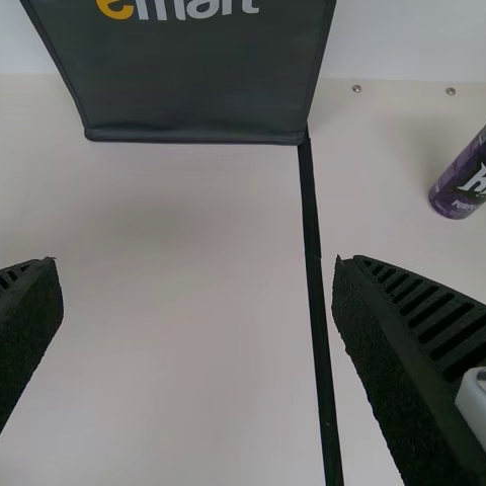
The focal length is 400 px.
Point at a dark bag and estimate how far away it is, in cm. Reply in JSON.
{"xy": [189, 71], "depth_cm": 43.7}
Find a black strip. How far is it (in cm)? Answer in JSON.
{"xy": [307, 199], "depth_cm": 50.3}
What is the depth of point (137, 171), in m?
0.517
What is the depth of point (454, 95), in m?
0.584
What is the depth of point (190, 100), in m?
0.479
